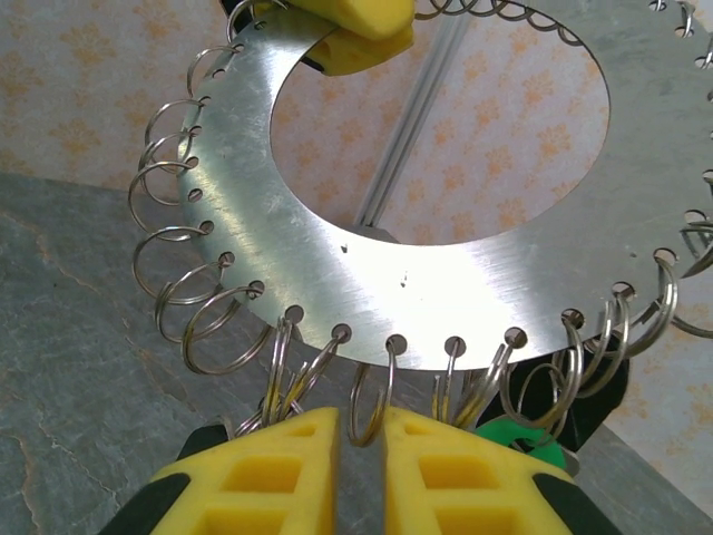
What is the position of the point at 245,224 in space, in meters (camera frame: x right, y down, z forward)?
(-0.028, -0.010, 0.105)

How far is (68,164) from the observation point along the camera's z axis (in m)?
0.607

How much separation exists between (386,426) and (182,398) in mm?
299

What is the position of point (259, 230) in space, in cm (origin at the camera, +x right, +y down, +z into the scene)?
(-2.4, -0.8, 10.4)

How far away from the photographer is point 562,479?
62 mm

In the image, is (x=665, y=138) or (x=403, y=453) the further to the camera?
(x=665, y=138)

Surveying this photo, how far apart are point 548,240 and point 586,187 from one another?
16mm

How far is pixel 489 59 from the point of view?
75.6cm

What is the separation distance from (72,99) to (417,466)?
0.684m

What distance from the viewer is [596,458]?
0.479 metres

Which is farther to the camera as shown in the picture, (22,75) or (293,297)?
(22,75)

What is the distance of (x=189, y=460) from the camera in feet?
0.222

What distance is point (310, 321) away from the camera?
0.301 ft

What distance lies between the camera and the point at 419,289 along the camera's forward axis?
0.295ft

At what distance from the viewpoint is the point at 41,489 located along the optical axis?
241 millimetres

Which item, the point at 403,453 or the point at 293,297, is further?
the point at 293,297

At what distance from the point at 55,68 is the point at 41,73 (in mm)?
16
